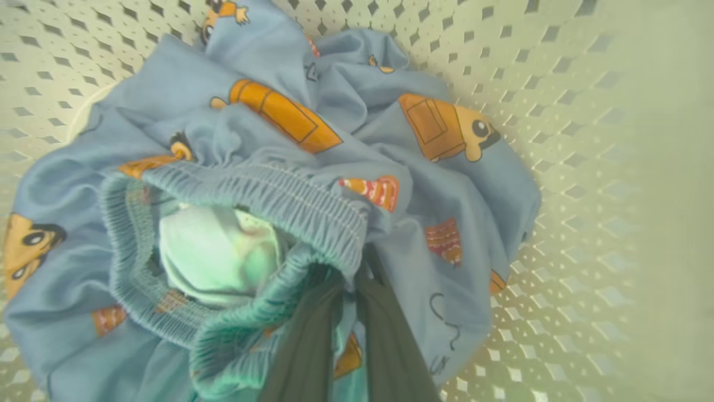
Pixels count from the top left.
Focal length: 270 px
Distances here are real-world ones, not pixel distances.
[INFO] distance from the spot at pixel (71, 120) to the spot at pixel (49, 56): 3.4 cm.
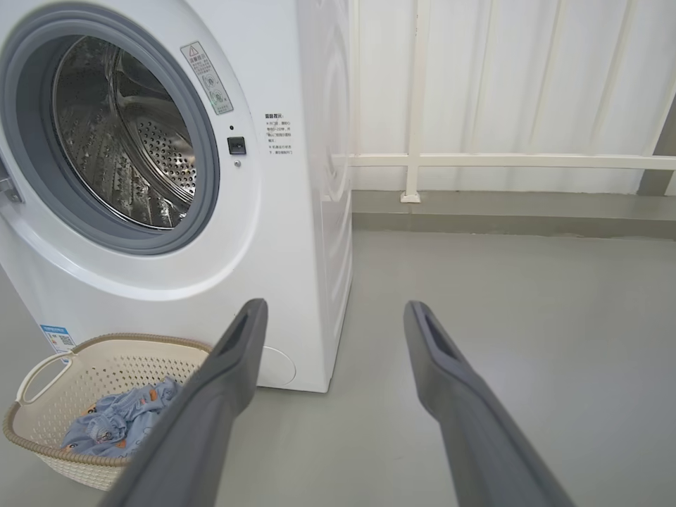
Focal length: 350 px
[INFO] distance from the spot at pixel (175, 268) to the spot at pixel (335, 447): 37.4 cm.
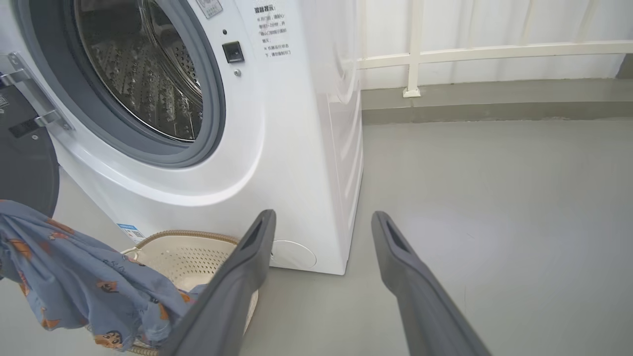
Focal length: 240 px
[INFO] distance from the spot at pixel (382, 54) to the spot at pixel (418, 228): 75.4 cm.
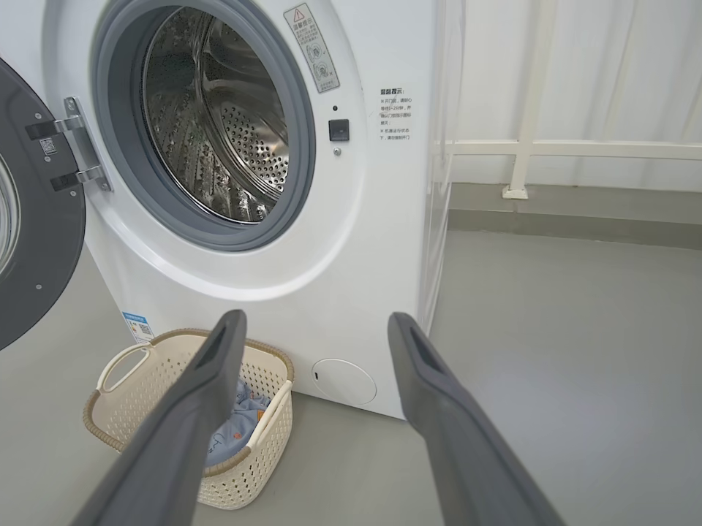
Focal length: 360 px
[INFO] distance from the spot at pixel (262, 360) to the spot at pixel (4, 430): 51.4 cm.
